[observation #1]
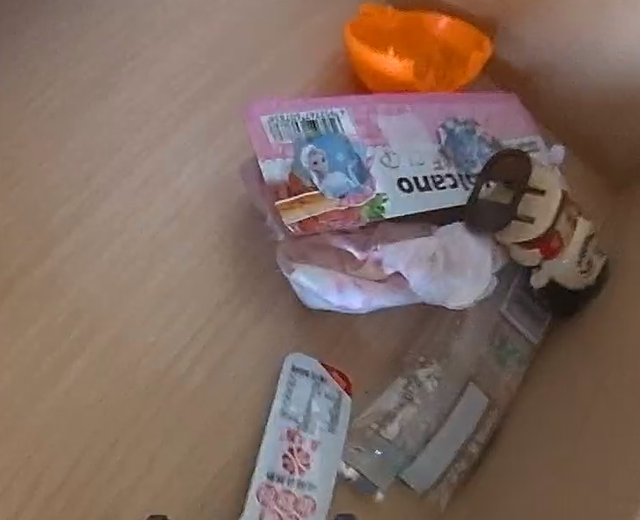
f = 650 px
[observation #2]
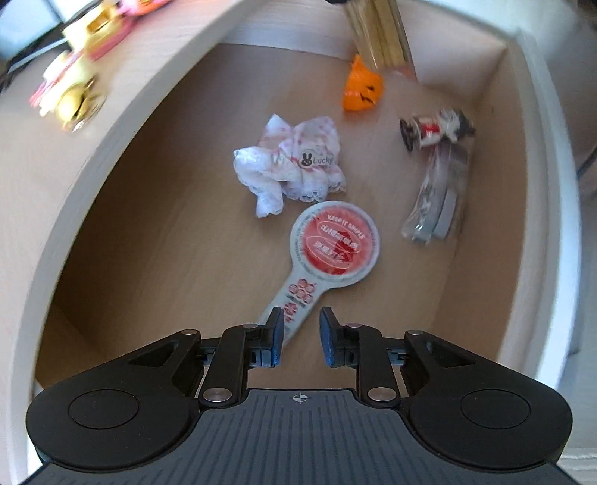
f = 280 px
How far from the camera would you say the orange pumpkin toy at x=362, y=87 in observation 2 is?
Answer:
229 mm
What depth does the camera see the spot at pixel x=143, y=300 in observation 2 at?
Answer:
213 mm
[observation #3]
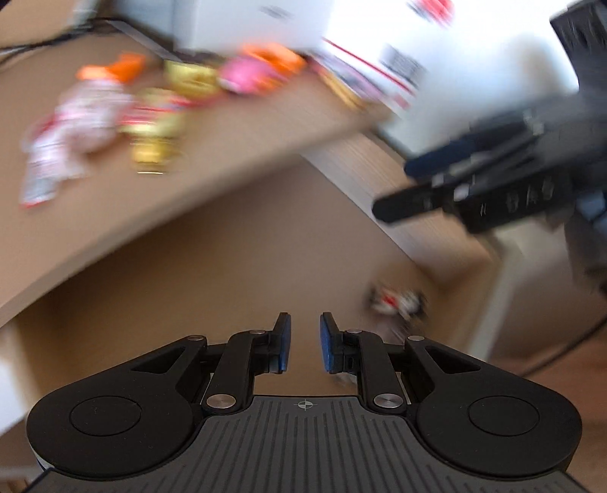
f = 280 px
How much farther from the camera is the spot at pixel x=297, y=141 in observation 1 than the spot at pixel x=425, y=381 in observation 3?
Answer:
118 mm
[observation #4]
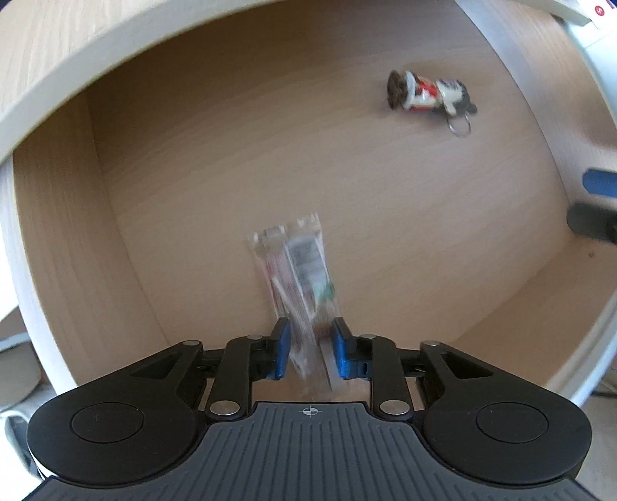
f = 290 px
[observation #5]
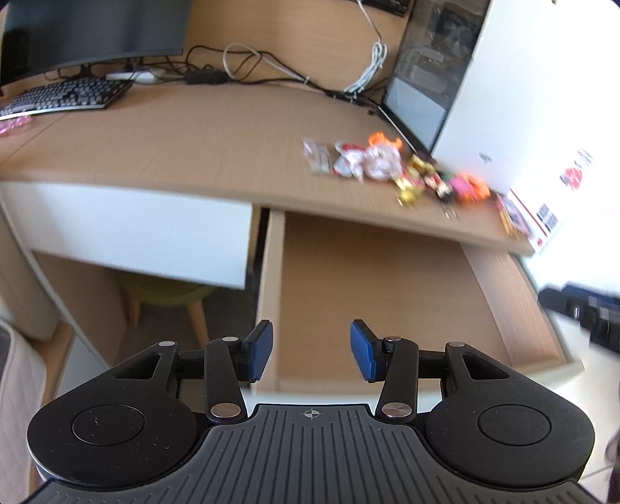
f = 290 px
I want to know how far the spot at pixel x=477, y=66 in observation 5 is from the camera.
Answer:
306 mm
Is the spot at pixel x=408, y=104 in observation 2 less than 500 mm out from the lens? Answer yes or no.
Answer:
yes
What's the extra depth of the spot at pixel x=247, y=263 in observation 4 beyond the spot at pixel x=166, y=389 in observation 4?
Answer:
99 mm
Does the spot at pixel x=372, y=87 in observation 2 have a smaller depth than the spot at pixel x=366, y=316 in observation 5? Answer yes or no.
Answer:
yes
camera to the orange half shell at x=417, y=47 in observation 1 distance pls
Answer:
226 mm
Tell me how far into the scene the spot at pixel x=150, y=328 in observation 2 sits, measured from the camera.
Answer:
207 mm
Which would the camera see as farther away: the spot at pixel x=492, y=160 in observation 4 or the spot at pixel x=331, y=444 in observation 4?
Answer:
the spot at pixel x=492, y=160 in observation 4
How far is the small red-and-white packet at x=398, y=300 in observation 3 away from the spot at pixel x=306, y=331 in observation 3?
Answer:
112 mm
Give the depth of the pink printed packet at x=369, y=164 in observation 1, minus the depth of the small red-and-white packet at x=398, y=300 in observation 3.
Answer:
-120 mm
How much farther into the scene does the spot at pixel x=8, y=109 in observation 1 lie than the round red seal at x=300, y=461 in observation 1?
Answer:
28 mm
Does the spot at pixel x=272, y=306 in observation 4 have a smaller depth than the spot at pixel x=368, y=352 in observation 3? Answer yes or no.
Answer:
no
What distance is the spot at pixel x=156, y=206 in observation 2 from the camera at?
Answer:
235 mm
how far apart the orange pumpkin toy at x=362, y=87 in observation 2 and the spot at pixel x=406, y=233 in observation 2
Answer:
144 mm
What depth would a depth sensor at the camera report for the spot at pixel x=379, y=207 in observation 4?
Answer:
172 mm
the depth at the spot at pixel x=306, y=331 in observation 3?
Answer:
290 mm
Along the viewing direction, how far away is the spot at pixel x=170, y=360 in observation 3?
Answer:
79 mm
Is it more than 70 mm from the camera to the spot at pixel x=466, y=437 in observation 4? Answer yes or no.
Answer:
no
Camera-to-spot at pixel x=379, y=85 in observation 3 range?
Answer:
304 mm
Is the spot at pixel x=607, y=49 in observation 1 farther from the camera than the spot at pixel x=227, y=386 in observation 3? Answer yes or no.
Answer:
yes
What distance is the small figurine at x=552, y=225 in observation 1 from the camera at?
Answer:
197 mm
